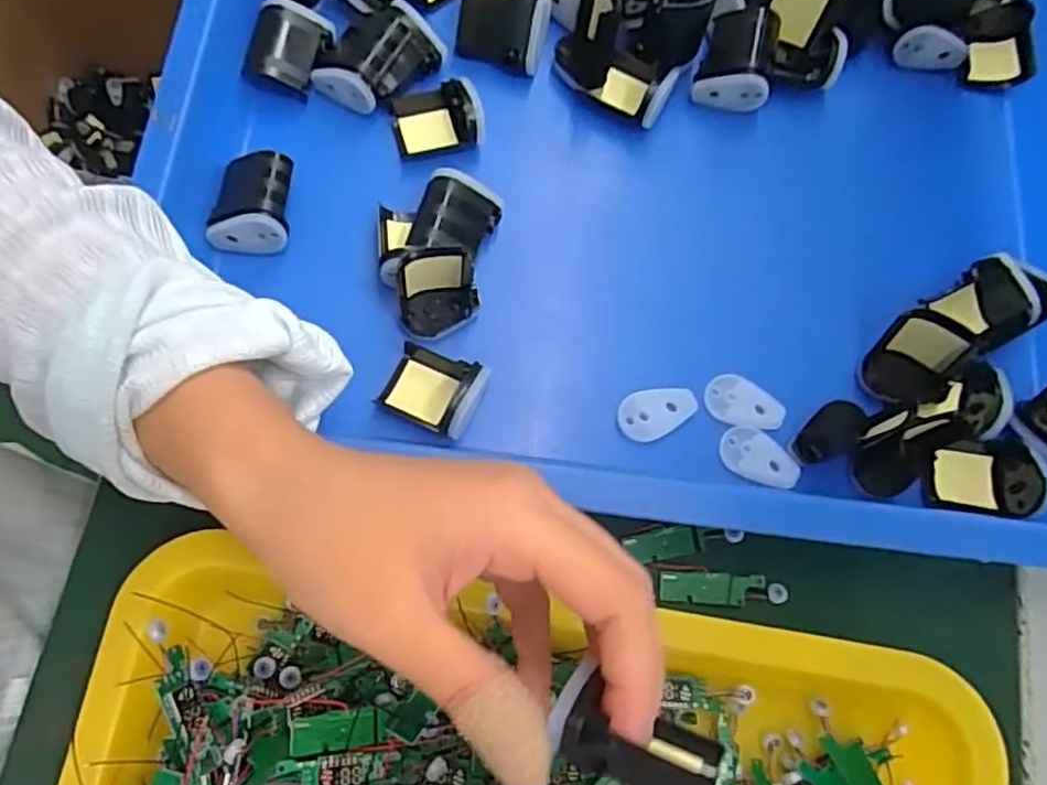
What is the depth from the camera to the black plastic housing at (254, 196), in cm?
31.7
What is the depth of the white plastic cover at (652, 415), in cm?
30.5
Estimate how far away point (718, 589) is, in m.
0.289
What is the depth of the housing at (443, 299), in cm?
30.0
